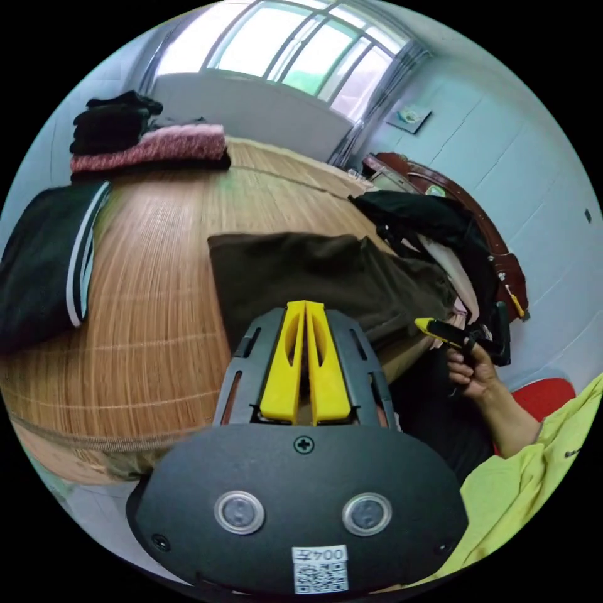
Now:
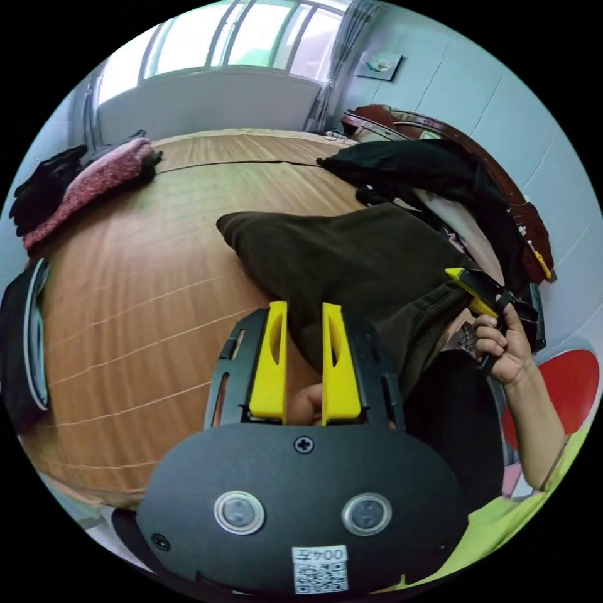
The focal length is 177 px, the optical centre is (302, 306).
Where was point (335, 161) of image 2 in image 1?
[362, 201]
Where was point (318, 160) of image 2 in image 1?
[349, 197]
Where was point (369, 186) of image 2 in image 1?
[386, 227]
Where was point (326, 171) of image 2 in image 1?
[355, 208]
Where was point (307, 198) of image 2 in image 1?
[348, 226]
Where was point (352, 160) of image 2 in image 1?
[375, 203]
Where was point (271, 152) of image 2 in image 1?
[315, 180]
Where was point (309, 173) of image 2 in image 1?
[343, 206]
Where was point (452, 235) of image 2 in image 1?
[441, 271]
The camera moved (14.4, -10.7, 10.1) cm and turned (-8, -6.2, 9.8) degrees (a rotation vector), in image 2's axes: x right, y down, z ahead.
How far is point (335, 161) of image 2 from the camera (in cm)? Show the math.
Match in image 1: (362, 201)
Lens distortion: too large to triangulate
Estimated depth ≈ 53.0 cm
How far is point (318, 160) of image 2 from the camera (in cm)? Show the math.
Match in image 1: (349, 197)
Lens distortion: too large to triangulate
Estimated depth ≈ 56.1 cm
